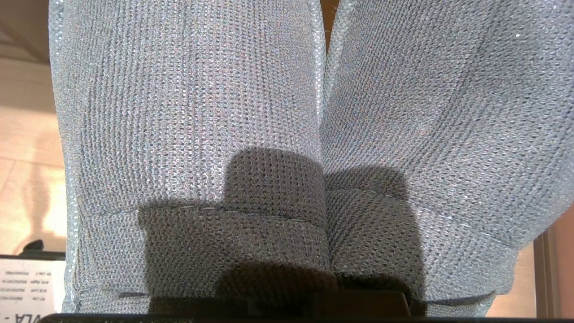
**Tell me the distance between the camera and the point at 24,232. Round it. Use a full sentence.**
From the viewpoint of this photo, the point at 24,232 is 0.61 meters away.

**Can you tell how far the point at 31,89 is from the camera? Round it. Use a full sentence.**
The distance from the camera to the point at 31,89 is 0.69 meters.

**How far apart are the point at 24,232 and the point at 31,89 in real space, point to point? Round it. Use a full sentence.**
The Euclidean distance from the point at 24,232 to the point at 31,89 measures 0.35 meters.

